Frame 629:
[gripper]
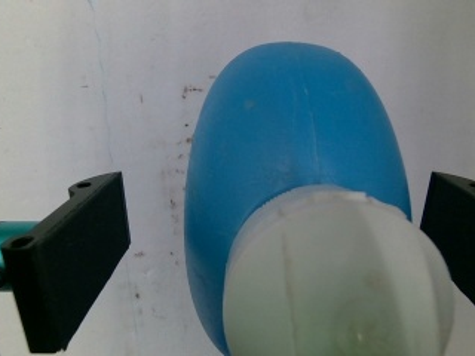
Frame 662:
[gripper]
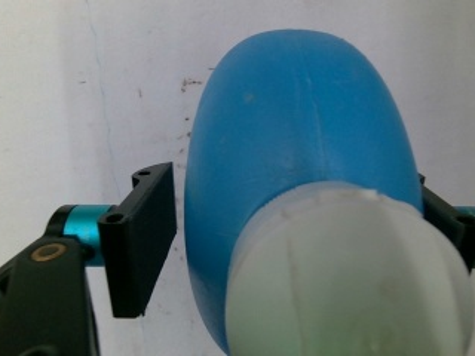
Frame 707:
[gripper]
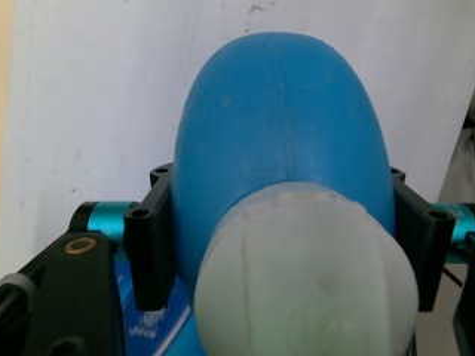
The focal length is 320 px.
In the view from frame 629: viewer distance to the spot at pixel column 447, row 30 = 222 millimeters.
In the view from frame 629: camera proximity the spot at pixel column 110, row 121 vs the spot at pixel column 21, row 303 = The spot at pixel column 21, row 303.
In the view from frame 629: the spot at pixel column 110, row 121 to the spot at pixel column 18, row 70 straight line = 70 millimeters.
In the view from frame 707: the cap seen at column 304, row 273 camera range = 55 millimeters.
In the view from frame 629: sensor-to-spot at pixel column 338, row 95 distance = 70 millimeters.
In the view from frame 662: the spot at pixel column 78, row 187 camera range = 230 millimeters.
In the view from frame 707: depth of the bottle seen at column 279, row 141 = 80 millimeters.
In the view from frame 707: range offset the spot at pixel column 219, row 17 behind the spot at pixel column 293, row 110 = 255 millimeters.
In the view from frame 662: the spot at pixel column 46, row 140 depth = 225 millimeters.
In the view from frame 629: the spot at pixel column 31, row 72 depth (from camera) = 223 millimeters.
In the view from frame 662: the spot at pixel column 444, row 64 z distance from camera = 219 millimeters.
